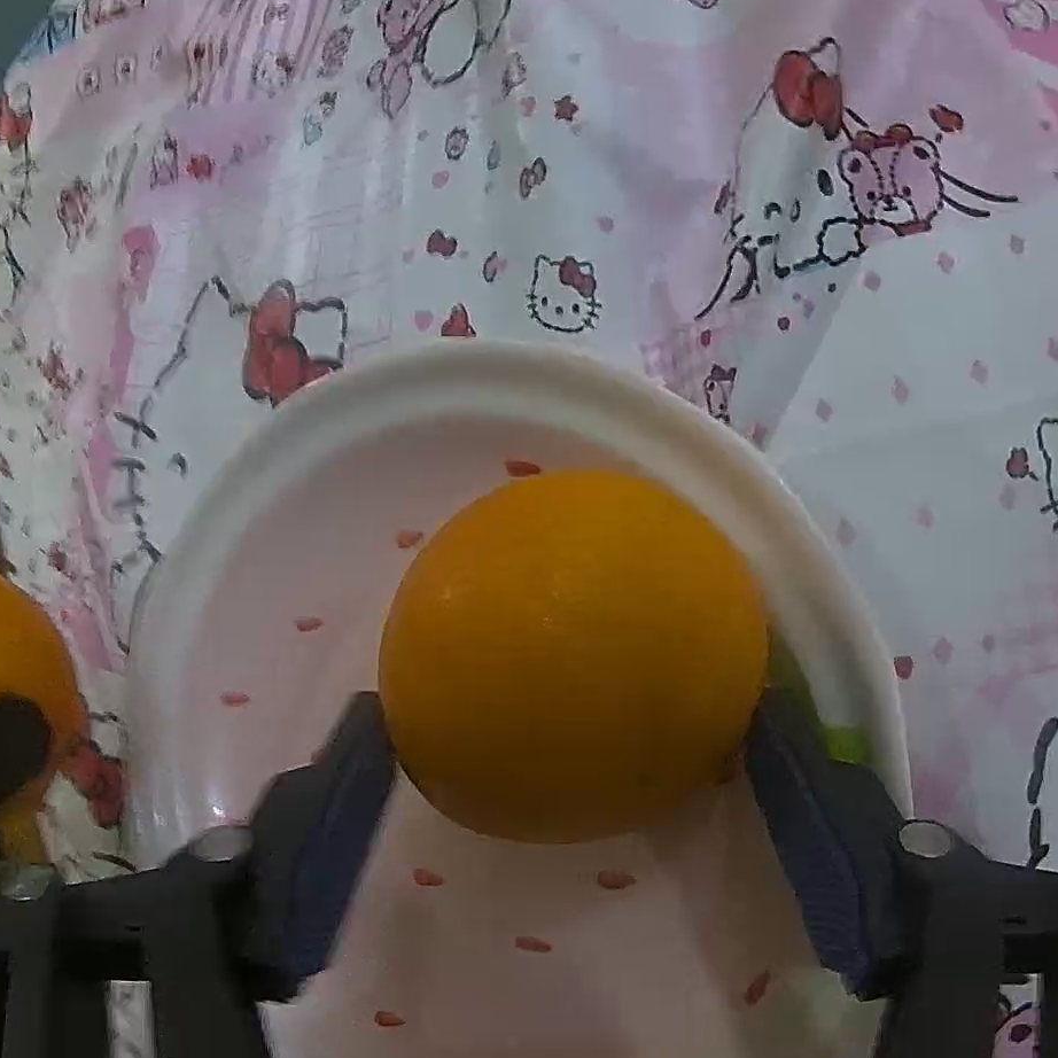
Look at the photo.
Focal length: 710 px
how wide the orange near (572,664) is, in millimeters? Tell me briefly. roughly 62 mm
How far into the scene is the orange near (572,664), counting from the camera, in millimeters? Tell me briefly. 98 mm, roughly.
